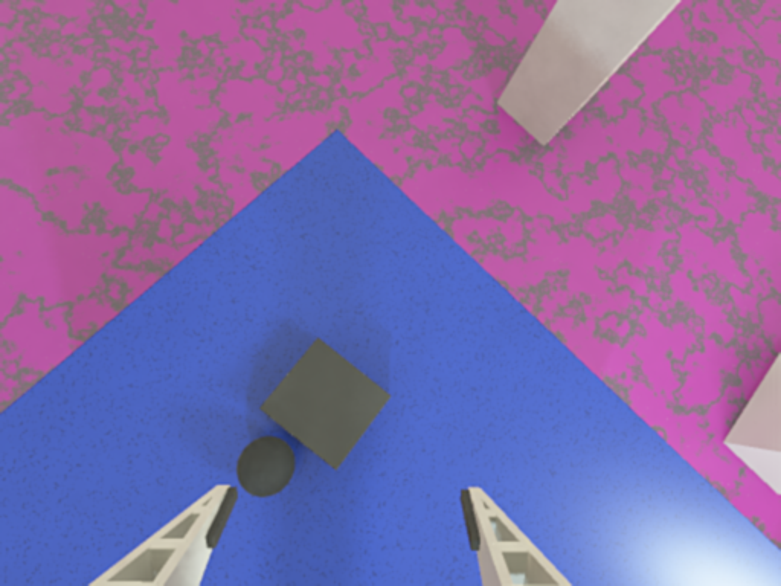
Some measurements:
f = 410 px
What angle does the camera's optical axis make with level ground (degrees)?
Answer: 76
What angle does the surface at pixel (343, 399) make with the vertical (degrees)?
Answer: 90
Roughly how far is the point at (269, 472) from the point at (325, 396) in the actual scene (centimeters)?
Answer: 7.3
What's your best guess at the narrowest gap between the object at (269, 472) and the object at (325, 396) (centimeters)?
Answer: 0.8
